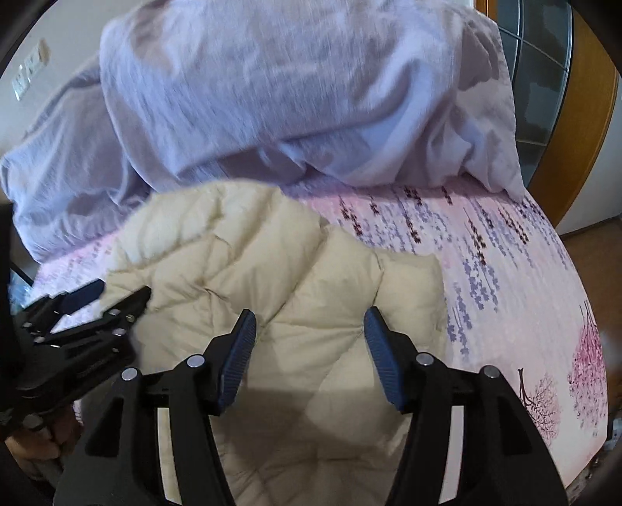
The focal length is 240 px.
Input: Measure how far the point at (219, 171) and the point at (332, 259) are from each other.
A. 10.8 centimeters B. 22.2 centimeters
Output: B. 22.2 centimeters
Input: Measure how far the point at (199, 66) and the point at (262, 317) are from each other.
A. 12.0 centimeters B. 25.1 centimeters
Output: B. 25.1 centimeters
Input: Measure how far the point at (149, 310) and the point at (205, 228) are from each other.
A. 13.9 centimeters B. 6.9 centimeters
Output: B. 6.9 centimeters
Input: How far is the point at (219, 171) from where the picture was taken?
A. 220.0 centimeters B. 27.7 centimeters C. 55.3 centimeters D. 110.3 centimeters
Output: B. 27.7 centimeters
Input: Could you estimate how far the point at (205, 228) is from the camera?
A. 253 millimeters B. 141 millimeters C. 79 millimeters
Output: B. 141 millimeters
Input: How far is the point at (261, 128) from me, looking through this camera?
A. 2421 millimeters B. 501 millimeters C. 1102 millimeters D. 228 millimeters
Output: D. 228 millimeters
